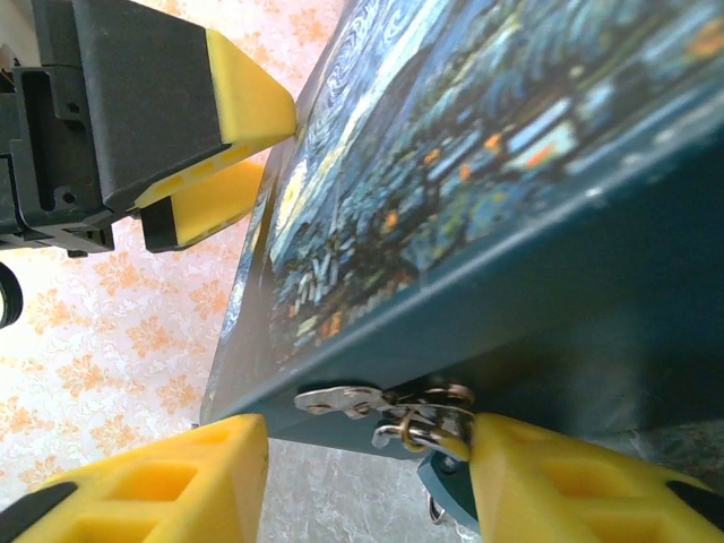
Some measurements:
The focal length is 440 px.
**Which one's further back, the point at (184, 325) or the point at (266, 317)? Tell me briefly.**
Looks like the point at (184, 325).

**Is the point at (287, 311) more distant from the camera than 5.3 inches? Reply YES or NO.**
NO

**Is it the point at (466, 217) or the teal padlock at pixel (447, 494) that's farther from the camera? Answer in a sentence.**
That's the teal padlock at pixel (447, 494).

**Which is nearer in depth, the point at (394, 399) or the point at (214, 37)? Answer in a sentence.**
The point at (394, 399) is nearer.

**Depth to the point at (286, 170), please. Tell me briefly.**
About 5.8 inches from the camera.

**How far from the point at (394, 399) is the teal padlock at pixel (447, 494)? Tell me briefly.**
Roughly 1.7 inches.

**How far do you reckon the point at (287, 311) is from the point at (286, 170)? Tell me briefly.**
About 2.7 inches, straight-line.

